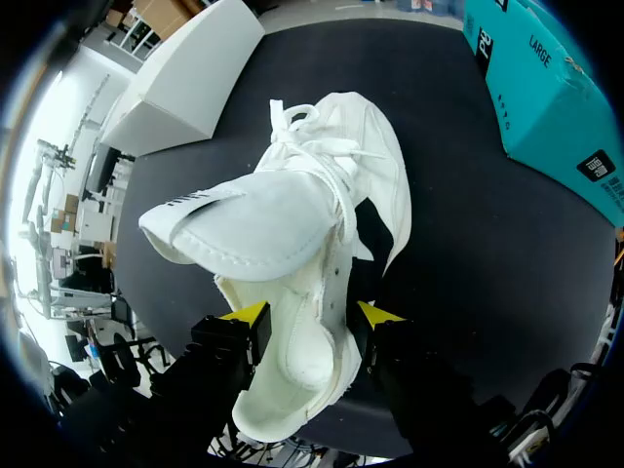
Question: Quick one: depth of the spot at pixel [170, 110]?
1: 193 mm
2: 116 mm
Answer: 1: 193 mm

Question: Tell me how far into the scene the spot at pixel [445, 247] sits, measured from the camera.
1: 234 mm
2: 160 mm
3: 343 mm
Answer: 2: 160 mm

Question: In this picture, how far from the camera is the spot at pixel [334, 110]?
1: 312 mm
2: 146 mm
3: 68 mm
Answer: 2: 146 mm

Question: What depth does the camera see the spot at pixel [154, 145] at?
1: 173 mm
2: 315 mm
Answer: 2: 315 mm

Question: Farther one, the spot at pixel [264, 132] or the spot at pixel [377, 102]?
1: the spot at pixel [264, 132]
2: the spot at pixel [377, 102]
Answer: 1: the spot at pixel [264, 132]

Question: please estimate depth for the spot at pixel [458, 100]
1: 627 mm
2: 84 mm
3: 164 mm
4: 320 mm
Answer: 3: 164 mm

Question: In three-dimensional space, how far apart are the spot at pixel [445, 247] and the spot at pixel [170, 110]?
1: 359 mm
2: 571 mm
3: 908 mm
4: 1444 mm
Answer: 1: 359 mm

